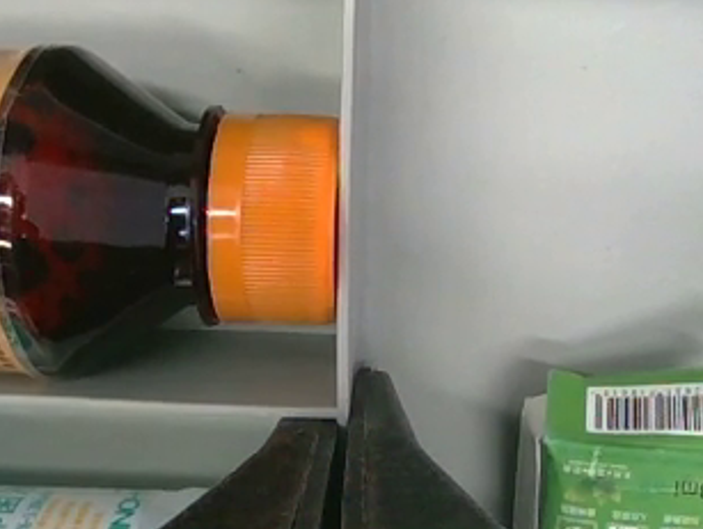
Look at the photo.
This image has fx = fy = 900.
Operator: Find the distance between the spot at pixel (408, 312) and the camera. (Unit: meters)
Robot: ~0.153 meters.
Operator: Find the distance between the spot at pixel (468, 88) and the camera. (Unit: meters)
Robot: ~0.144 meters.
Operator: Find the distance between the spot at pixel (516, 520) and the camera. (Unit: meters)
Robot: ~0.152 meters.
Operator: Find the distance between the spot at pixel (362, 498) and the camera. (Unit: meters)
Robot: ~0.091 meters.
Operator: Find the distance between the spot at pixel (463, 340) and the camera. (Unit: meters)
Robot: ~0.153 meters.
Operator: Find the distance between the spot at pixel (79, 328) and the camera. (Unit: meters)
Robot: ~0.115 meters.
